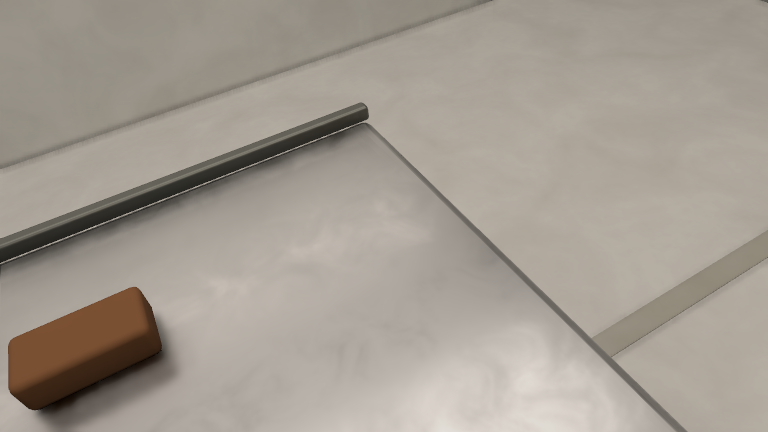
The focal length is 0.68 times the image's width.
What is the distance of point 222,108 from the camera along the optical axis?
2.58 m

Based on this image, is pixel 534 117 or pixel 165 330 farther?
pixel 534 117

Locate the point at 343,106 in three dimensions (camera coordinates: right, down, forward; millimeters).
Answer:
(-191, -516, 2479)

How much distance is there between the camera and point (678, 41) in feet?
8.53

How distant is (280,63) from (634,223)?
1.89 meters

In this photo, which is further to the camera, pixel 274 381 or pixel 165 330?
pixel 165 330

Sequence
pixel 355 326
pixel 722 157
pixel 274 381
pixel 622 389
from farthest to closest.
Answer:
pixel 722 157 > pixel 355 326 > pixel 274 381 > pixel 622 389

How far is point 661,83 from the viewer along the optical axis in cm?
234.4

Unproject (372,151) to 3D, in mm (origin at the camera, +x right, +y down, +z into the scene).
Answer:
(-17, -93, 761)

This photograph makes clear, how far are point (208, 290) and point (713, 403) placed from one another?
1283mm

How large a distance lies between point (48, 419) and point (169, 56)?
228.2 cm

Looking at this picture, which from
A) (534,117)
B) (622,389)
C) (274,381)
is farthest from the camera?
(534,117)

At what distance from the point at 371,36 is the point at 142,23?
1173 millimetres

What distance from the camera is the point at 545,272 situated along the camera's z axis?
1642 mm

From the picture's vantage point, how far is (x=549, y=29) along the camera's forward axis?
283.4 centimetres

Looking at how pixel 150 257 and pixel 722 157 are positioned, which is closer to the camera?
pixel 150 257

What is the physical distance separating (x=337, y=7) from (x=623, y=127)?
153.2cm

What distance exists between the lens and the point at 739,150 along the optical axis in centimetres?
196.4

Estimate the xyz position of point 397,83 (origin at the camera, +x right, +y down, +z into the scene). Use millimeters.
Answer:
(66, -650, 2583)

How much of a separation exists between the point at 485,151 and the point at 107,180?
62.77 inches

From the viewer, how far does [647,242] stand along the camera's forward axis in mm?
1688

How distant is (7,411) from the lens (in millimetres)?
513

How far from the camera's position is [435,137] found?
2.22m
